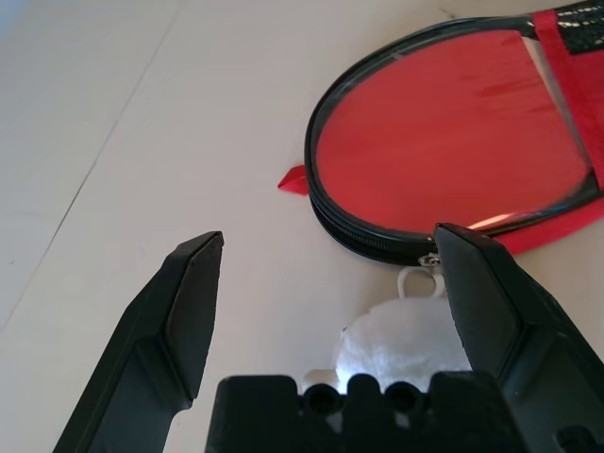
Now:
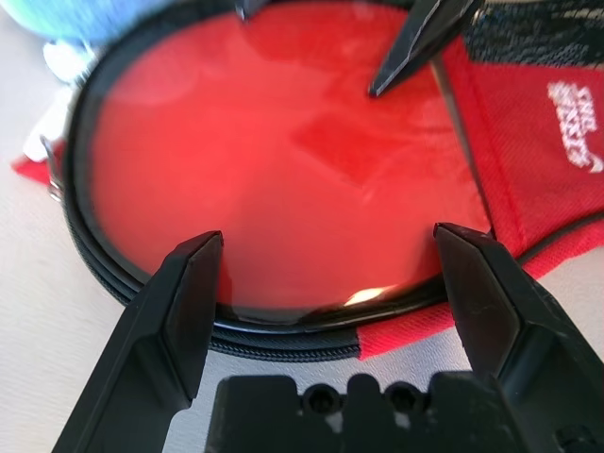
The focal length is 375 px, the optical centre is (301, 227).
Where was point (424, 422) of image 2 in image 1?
on the gripper
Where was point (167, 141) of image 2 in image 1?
[360, 173]
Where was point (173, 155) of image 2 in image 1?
[365, 181]
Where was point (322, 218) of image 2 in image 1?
[462, 201]
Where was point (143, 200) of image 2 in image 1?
[354, 208]
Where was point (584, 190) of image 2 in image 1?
out of view
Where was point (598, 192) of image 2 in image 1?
out of view
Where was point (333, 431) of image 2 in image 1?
on the gripper
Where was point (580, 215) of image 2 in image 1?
out of view
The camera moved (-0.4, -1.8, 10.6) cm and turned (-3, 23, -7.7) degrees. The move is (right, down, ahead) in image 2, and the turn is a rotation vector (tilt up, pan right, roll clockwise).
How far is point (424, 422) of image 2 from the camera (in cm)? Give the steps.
Match in image 1: it moves with the camera, so can't triangulate
Depth ≈ 5.5 cm
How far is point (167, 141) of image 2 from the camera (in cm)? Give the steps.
Match in image 1: (360, 173)
Lens distortion: small
Corrected for the turn = (360, 173) rotated by (3, -23, 7.7) degrees = (216, 150)
Shift in x = 216 − 167 = 49 px
Pixels from centre = 216 − 301 = -85 px
Depth = (focal length × move right − pixels from centre × move ahead) / shift = (375 × (-0.4) − (-85) × 10.6) / 49 = (-150 − (-901)) / 49 = 751 / 49 = 15.3 cm
